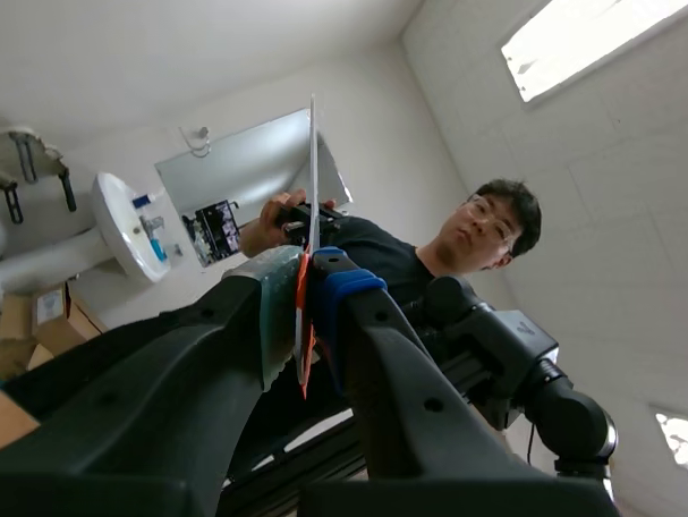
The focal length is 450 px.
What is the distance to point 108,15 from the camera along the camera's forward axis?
138.7cm

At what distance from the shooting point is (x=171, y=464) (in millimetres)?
65

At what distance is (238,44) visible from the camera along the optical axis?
72.71 inches

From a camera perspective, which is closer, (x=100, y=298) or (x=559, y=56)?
(x=559, y=56)

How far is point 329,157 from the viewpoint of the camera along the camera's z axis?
2442 millimetres

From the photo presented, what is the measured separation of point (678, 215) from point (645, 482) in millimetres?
1607

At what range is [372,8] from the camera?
198.1 centimetres

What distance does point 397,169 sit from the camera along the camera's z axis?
250.2 centimetres

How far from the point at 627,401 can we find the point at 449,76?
5.941 ft

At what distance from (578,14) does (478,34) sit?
0.52m

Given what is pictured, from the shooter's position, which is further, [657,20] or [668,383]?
[668,383]

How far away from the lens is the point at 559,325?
2.32 metres

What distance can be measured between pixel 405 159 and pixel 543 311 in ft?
3.71

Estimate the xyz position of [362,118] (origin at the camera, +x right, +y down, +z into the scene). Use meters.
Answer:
(0.101, -0.775, 2.438)

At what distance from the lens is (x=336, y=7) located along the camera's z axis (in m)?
1.85

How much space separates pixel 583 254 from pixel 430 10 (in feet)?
4.40

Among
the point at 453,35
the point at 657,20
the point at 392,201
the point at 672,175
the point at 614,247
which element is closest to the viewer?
the point at 657,20

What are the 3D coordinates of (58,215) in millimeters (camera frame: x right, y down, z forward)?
(-1404, -209, 2169)

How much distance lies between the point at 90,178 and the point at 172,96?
602 mm

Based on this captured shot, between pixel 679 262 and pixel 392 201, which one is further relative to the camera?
pixel 392 201

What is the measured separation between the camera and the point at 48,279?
1978 millimetres

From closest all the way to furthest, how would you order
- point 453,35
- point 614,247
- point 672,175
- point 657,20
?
point 657,20 → point 672,175 → point 614,247 → point 453,35

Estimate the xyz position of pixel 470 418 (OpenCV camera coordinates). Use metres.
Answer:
(0.018, 0.023, 0.062)
